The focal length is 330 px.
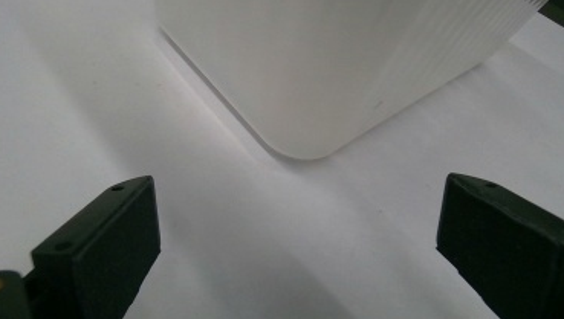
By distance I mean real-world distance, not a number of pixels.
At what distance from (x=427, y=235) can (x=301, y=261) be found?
6.6 centimetres

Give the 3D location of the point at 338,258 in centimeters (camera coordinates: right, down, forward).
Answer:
(2.3, 4.1, 13.8)

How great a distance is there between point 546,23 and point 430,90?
27.2cm

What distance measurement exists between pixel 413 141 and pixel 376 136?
0.079ft

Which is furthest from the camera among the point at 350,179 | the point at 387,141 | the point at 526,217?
the point at 387,141

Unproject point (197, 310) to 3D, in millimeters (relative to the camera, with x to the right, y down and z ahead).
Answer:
(-29, 52, 112)

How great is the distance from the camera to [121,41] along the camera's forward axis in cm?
17.7

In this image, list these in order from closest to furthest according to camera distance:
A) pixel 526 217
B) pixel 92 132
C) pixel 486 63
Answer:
1. pixel 526 217
2. pixel 92 132
3. pixel 486 63

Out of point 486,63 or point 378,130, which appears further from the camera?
point 486,63

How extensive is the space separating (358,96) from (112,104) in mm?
111

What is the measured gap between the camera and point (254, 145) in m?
0.161

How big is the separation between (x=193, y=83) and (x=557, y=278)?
0.161m

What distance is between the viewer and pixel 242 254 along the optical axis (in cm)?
12.8

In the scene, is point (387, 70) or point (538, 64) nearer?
point (387, 70)

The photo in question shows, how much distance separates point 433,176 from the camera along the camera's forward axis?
0.600 feet

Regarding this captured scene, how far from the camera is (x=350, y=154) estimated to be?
17.5 centimetres

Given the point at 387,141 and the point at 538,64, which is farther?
the point at 538,64

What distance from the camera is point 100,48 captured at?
17.1 centimetres

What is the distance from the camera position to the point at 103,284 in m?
0.063

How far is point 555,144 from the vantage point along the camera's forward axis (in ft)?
0.772

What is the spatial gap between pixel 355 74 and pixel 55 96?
0.429 ft

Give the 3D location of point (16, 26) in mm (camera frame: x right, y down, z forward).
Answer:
(-135, -67, 163)

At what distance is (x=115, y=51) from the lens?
172 millimetres
